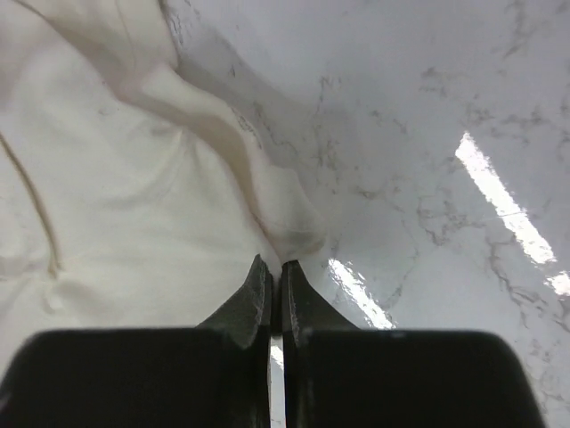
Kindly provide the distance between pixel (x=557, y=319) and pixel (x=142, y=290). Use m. 0.197 m
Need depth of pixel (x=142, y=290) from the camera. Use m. 0.196 m
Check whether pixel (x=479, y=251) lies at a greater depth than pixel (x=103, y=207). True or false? False
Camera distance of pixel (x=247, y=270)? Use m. 0.167 m
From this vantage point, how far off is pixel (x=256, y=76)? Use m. 0.149 m
